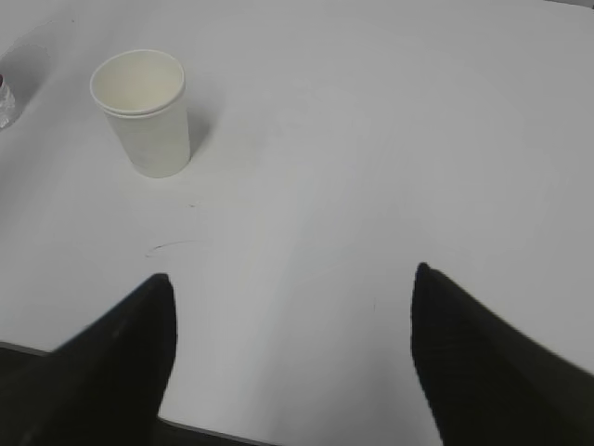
| sideways offset of the cup at <144, 111> from fingertips | left 4.1 inches |
| jaw tips to the cup at <144, 111> forward along the gripper's pointing direction | 9.3 inches |
